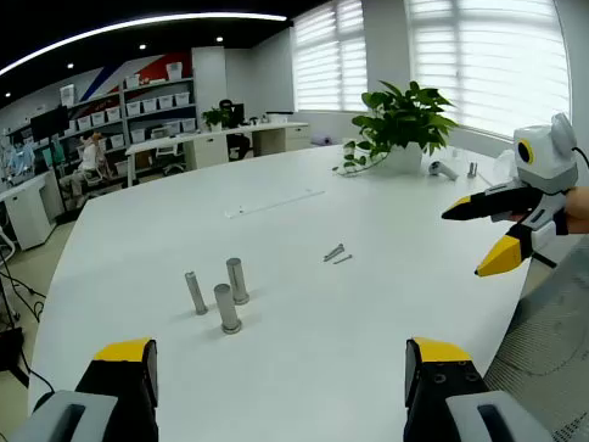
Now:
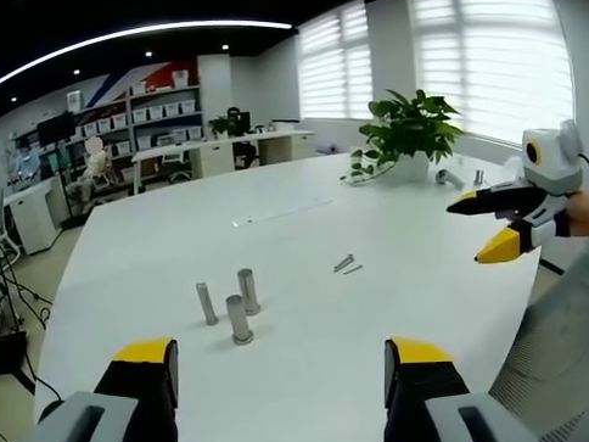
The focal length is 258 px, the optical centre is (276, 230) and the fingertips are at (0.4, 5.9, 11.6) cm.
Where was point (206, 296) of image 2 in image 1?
[195, 286]
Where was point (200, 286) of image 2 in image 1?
[188, 276]
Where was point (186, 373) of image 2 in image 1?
[172, 366]
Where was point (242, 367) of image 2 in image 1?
[231, 357]
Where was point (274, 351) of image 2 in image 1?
[264, 341]
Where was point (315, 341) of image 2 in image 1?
[305, 330]
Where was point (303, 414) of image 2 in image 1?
[292, 404]
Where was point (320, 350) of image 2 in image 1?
[310, 339]
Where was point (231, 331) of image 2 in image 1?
[220, 321]
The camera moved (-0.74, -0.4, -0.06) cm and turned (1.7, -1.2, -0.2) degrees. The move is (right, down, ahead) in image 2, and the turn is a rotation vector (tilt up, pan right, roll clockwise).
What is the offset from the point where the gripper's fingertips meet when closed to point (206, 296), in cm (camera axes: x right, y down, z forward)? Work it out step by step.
Same point in image 1: (195, 286)
Lens distortion: small
Corrected for the turn = (195, 286) rotated by (-1.7, 1.2, 0.2) degrees = (200, 293)
Disparity in x = 200 − 206 = -6 px, too small to triangulate
Depth ≈ 31.2 cm
Right of the camera ≈ -8.9 cm
Down from the camera ≈ 8.5 cm
Offset = (right, down, depth) − fingertips = (-8.9, 8.5, 31.2) − (0.4, 5.9, 11.6) = (-9.3, 2.6, 19.6) cm
Between the fingers? no
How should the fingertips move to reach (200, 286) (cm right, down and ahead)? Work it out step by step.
Same point in image 1: (188, 276)
Lens distortion: small
Corrected for the turn = (188, 276) rotated by (-1.7, 1.2, 0.2) degrees = (193, 283)
Disparity in x = 193 − 200 = -7 px, too small to triangulate
Depth ≈ 30.7 cm
Right of the camera ≈ -9.6 cm
Down from the camera ≈ 7.1 cm
Offset = (right, down, depth) − fingertips = (-9.6, 7.1, 30.7) − (0.4, 5.9, 11.6) = (-10.0, 1.2, 19.1) cm
Between the fingers? no
